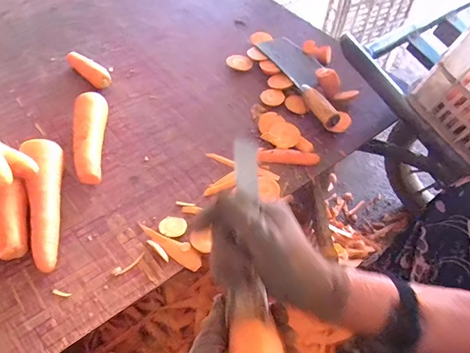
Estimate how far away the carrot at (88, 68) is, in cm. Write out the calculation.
Opposite edges: (70, 52), (109, 86)
Real span ≈ 9.9 cm
Span in pixels = √((109 - 70)² + (86 - 52)²) = 52 px
Focal length ≈ 360 px
Depth = focal length · real span / span in pixels = 360 · 9.9 / 52 = 68.5 cm
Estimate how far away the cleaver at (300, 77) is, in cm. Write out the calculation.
Opposite edges: (264, 41), (336, 125)
Real span ≈ 21.7 cm
Span in pixels = √((336 - 264)² + (125 - 41)²) = 111 px
Depth = focal length · real span / span in pixels = 360 · 21.7 / 111 = 70.4 cm
